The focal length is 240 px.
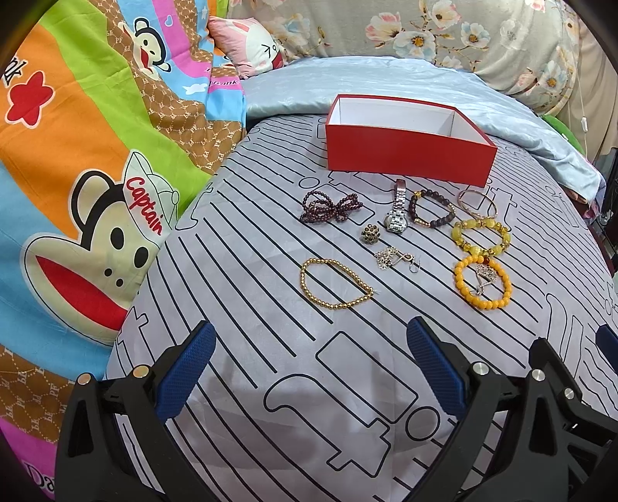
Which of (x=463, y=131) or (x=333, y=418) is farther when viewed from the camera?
(x=463, y=131)

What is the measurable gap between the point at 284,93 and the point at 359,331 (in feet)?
1.83

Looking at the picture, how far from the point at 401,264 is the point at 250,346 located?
146 millimetres

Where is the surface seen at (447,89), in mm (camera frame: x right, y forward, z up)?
(458, 551, 534)

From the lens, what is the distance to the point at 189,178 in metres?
0.33

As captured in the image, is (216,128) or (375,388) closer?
(375,388)

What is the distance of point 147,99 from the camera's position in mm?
270

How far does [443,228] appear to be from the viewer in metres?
0.22

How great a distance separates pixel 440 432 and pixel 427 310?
0.10 m

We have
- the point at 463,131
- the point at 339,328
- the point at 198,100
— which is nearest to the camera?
the point at 339,328

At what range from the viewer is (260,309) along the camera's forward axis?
0.611 ft

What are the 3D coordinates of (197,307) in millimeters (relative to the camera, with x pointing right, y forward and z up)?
(-98, 189, -50)

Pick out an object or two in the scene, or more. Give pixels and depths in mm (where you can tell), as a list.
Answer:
- bright cartoon monkey blanket (85, 185)
- round brooch (370, 234): 214 mm
- empty red box (409, 160): 264 mm
- silver watch (398, 214): 225 mm
- dark purple bead string (331, 208)
- gold bead bracelet (335, 284)

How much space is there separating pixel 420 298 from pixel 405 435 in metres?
0.11

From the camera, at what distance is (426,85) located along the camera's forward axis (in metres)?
0.56

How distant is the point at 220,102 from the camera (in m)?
0.45

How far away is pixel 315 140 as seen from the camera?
1.204 ft

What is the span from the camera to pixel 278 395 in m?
0.14
